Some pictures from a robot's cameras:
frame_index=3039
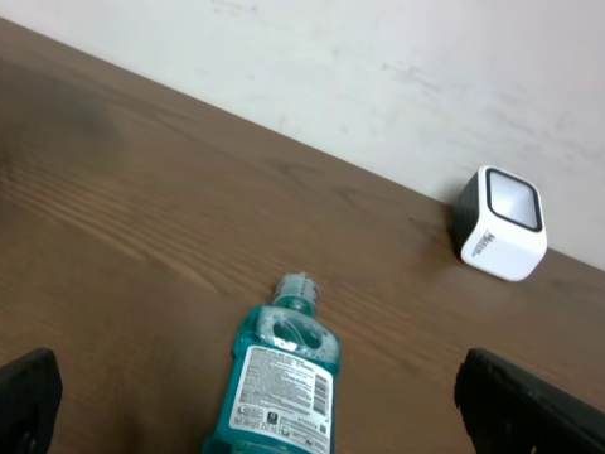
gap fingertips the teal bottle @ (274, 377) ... 15.2 cm
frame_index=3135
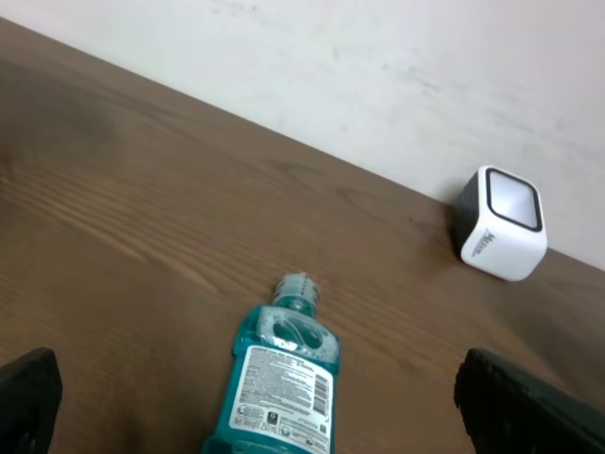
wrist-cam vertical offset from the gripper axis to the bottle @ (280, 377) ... 11.1 cm down
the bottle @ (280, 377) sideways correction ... 1.4 cm to the right
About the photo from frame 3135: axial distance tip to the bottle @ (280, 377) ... 10.5 cm
